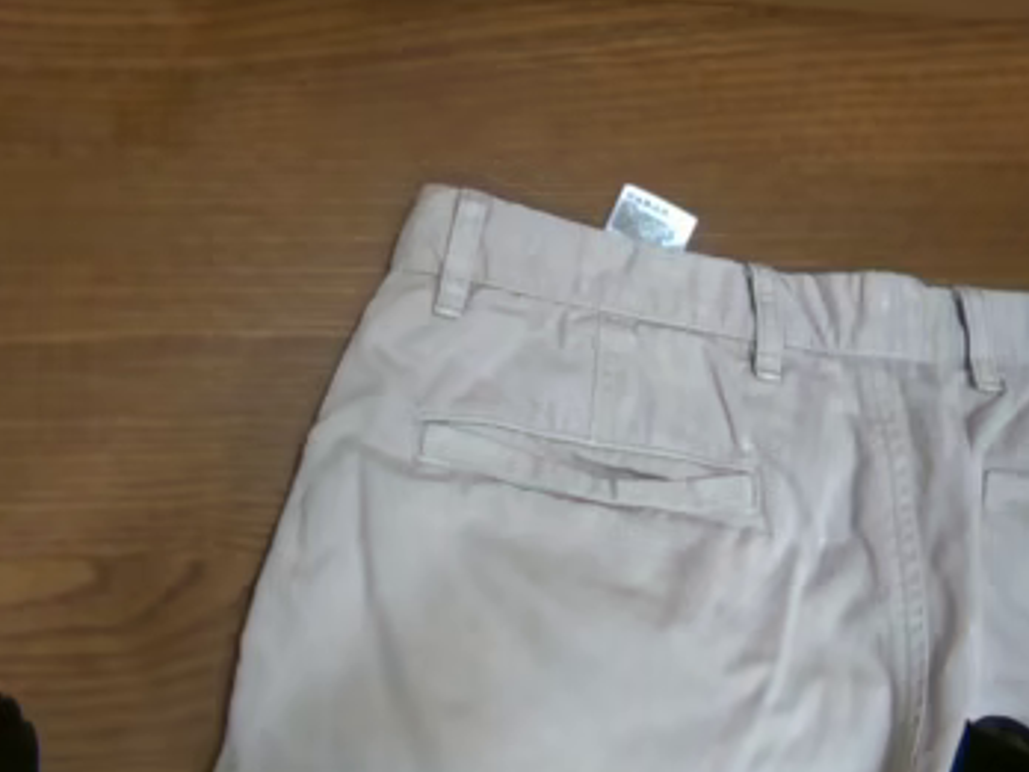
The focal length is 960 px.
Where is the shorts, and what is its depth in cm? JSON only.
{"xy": [737, 522], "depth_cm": 41.0}
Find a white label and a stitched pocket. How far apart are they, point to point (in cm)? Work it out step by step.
White label: pixel (646, 217), depth ≈ 43.3 cm
Stitched pocket: pixel (598, 471), depth ≈ 40.6 cm
Offset across the image ≈ 11.5 cm
Depth offset = 43.3 - 40.6 = 2.7 cm
Total distance = √(offset across the image² + depth offset²) = √(11.5² + 2.7²) = 11.8 cm
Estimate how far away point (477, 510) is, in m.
0.396
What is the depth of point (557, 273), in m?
0.421
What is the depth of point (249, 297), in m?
0.401
